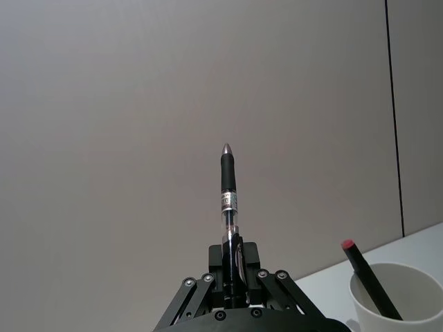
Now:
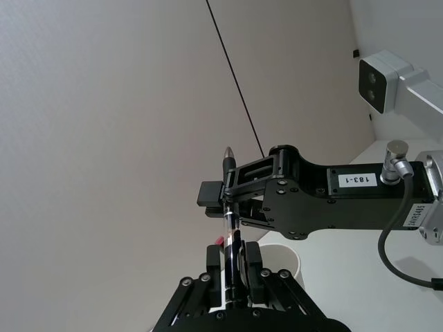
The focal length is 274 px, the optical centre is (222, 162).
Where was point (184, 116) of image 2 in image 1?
[326, 106]
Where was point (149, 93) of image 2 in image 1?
[298, 76]
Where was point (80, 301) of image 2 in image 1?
[194, 254]
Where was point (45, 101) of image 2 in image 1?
[208, 69]
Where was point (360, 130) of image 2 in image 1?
out of view
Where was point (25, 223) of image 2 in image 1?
[169, 174]
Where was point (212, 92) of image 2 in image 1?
[361, 85]
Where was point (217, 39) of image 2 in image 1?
[382, 27]
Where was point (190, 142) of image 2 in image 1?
[325, 134]
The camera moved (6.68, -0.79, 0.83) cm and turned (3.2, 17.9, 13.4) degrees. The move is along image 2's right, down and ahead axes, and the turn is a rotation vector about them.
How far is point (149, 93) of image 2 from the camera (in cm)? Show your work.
Same point in image 1: (298, 76)
Lens distortion: small
Corrected for the turn = (298, 76) rotated by (-3.2, -17.9, -13.4) degrees = (192, 90)
Disparity in x = 192 - 149 = 43 px
Pixels from centre = 192 - 222 = -30 px
Depth = (focal length * move right - pixels from centre * move ahead) / disparity = (274 * 6.68 - (-30) * 0.83) / 43 = (1830.32 - (-24.9)) / 43 = 1855.22 / 43 = 43.1 cm
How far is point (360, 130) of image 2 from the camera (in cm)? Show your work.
Same point in image 1: out of view, so can't triangulate
Depth: about 75.1 cm
